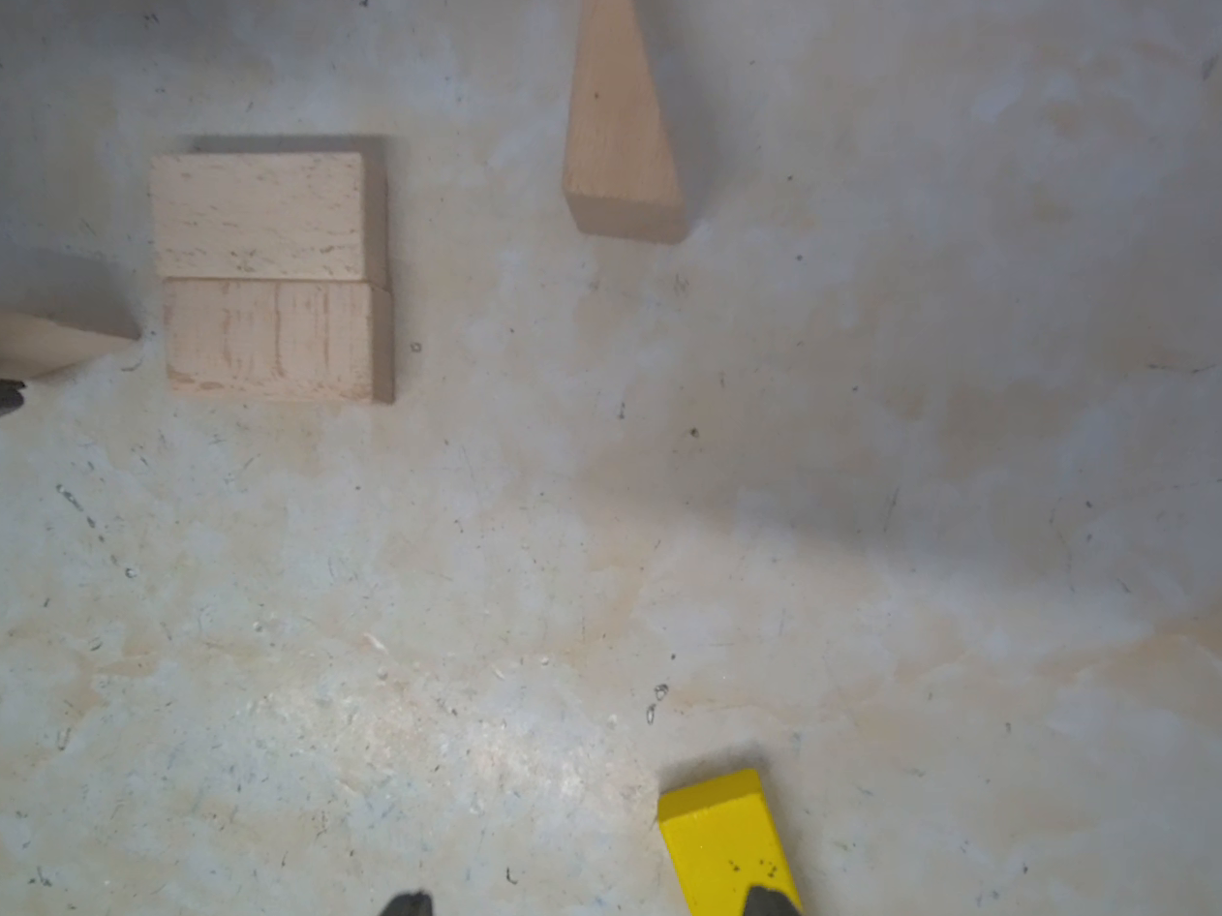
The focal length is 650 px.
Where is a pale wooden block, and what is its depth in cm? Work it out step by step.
Position in the image: (253, 216)
Edge pixels: (154, 223), (386, 218)
Apparent span = √((386 − 154)² + (223 − 218)²) = 232 px
Actual span ≈ 6.1 cm
Distance from the camera = focal length × actual span / apparent span = 650 × 6.1 / 232 = 17.1 cm
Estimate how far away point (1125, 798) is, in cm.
17.2
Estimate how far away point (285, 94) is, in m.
0.175
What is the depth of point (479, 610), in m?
0.188
